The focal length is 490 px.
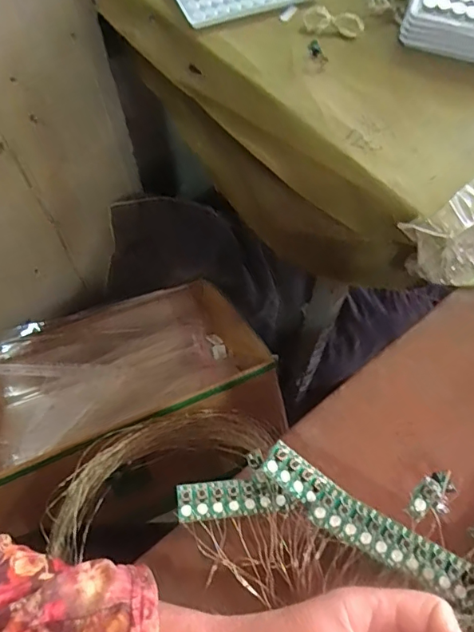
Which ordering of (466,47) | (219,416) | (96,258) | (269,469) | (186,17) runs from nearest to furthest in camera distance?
(269,469), (466,47), (186,17), (219,416), (96,258)

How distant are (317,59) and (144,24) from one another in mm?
201

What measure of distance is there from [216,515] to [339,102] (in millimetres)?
346

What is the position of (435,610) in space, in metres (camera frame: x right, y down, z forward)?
(0.094, 0.141, 0.229)

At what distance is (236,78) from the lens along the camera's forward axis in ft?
1.50

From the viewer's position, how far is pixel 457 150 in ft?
1.31

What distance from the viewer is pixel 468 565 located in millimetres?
260

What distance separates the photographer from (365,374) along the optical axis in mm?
348

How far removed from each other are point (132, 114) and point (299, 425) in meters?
0.78

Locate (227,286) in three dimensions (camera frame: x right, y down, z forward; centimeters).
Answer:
(-1.5, -4.7, 82.2)

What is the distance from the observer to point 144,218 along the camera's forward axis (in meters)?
0.80

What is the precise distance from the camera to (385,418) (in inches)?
13.07

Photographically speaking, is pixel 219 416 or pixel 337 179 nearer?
pixel 337 179

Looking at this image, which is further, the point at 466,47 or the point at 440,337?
the point at 466,47

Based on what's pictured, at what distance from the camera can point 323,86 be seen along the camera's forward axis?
442mm

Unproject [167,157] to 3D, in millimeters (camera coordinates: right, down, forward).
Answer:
(-154, -351, 1114)

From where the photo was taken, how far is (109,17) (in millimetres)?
564

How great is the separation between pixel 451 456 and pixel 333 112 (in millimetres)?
287

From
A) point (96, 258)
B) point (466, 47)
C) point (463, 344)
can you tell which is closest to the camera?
point (463, 344)

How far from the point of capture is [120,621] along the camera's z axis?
0.24m

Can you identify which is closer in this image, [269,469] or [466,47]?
[269,469]

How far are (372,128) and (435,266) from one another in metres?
0.13

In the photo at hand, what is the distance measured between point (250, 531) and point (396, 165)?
0.29 meters
